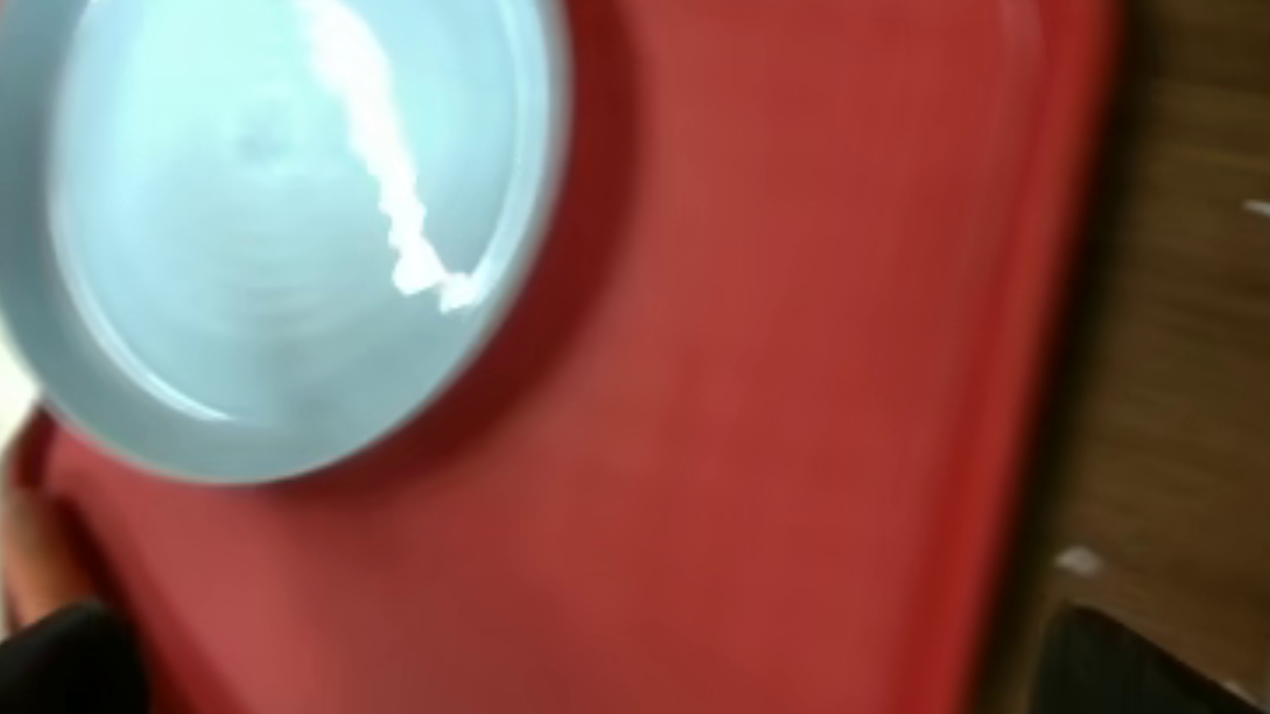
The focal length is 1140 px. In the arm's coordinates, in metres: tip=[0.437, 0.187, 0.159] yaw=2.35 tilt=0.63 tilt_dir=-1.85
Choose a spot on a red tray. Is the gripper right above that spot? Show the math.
Red tray: at (579, 642)
Going straight down, the gripper lands at: (834, 484)
Gap right in the picture ~ -0.061 m
Gap up in the picture ~ -0.040 m
Picture right, in the arm's axes = (cos(yaw), sin(yaw)) = (cos(2.35), sin(2.35)) = (-0.703, 0.711)
Picture up, in the arm's axes = (-sin(yaw), cos(yaw)) = (-0.711, -0.703)
Move = gap right * picture right + gap up * picture up = -0.061 * (-0.703, 0.711) + (-0.040) * (-0.711, -0.703) = (0.071, -0.015) m
New position = tip + move = (0.437, 0.187) + (0.071, -0.015) = (0.508, 0.172) m
Length of the move = sqrt(0.071**2 + (-0.015)**2) = 0.073 m
Lined up (within 0.02 m)? 0.073 >= 0.02, so no
